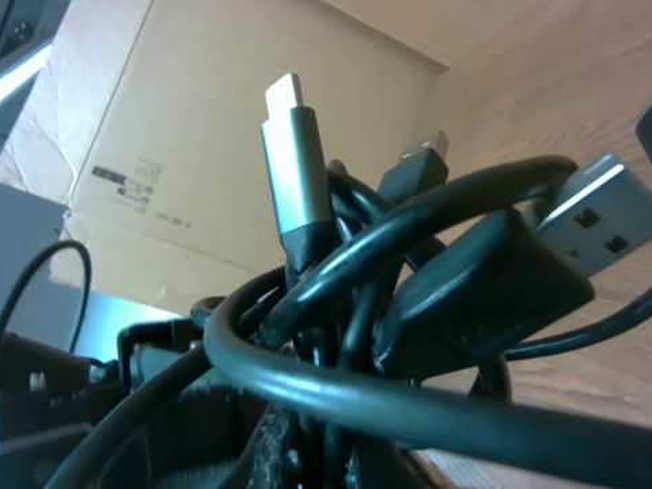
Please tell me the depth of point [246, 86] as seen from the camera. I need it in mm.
Close to 1018 millimeters.

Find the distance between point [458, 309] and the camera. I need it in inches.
Close to 3.4 inches.

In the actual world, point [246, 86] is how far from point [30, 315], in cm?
286.7 centimeters or so.

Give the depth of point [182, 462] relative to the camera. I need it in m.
Roughly 0.193 meters.

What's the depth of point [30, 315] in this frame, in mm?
Somewhere near 3050 millimeters.

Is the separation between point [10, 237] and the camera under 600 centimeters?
Yep

